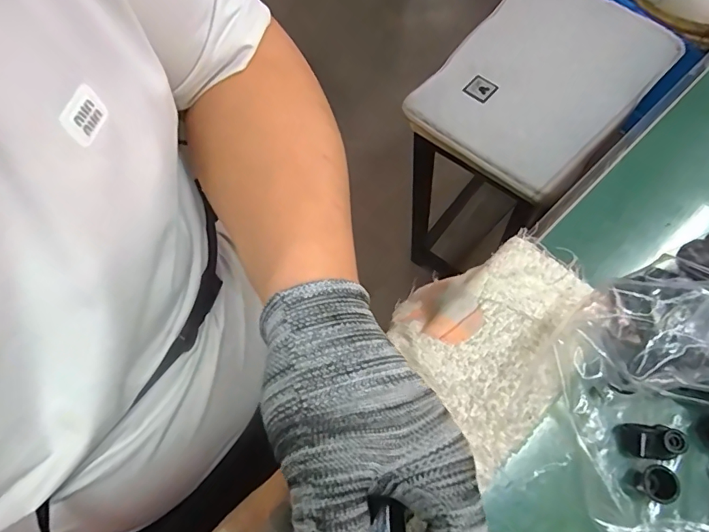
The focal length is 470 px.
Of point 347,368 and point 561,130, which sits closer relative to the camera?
point 347,368

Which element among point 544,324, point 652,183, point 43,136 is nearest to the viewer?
point 43,136

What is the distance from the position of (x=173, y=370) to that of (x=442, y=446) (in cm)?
20.0

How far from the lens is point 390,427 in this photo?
17.0 cm

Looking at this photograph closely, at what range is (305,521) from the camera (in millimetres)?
156

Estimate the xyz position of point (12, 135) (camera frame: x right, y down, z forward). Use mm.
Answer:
(-124, -47, 181)

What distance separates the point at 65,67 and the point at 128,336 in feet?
0.411

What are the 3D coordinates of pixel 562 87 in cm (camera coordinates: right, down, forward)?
(29.1, -24.7, 64.6)

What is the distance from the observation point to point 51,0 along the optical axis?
0.186 metres

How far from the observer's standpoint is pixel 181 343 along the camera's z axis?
0.318 meters

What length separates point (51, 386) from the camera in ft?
0.754

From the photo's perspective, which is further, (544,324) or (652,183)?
(652,183)

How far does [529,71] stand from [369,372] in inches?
24.61

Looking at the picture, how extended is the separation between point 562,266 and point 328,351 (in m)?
0.185

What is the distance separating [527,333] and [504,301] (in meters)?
0.024

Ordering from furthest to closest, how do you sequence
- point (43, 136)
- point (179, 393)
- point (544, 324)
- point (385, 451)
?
1. point (179, 393)
2. point (544, 324)
3. point (43, 136)
4. point (385, 451)

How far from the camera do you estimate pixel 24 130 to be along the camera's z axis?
184 millimetres

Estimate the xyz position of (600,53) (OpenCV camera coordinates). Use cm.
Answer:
(34.7, -29.7, 64.9)

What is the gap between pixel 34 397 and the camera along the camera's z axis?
226mm

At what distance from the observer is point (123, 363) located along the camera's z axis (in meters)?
0.250

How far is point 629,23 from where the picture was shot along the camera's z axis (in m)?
0.678

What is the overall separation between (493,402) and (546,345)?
47mm

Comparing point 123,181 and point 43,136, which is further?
point 123,181
